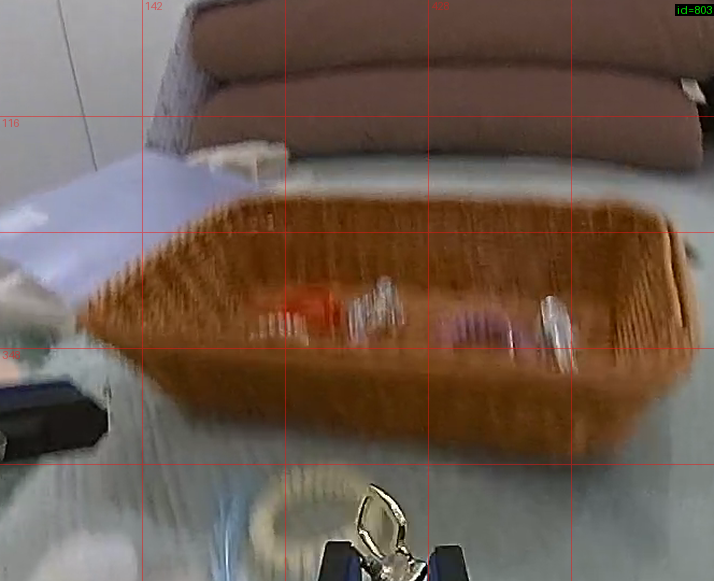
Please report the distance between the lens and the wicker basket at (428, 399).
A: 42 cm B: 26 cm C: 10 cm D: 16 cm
B

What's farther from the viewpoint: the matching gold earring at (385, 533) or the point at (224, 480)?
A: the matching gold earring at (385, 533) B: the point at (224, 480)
B

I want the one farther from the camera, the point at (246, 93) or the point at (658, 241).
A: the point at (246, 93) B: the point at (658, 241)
A

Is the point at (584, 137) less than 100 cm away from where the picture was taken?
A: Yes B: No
A

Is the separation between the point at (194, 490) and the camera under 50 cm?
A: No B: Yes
B

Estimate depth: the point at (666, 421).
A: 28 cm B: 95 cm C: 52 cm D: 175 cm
A

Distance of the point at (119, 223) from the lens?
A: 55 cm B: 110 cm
A

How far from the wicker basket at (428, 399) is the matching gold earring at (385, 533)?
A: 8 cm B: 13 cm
B

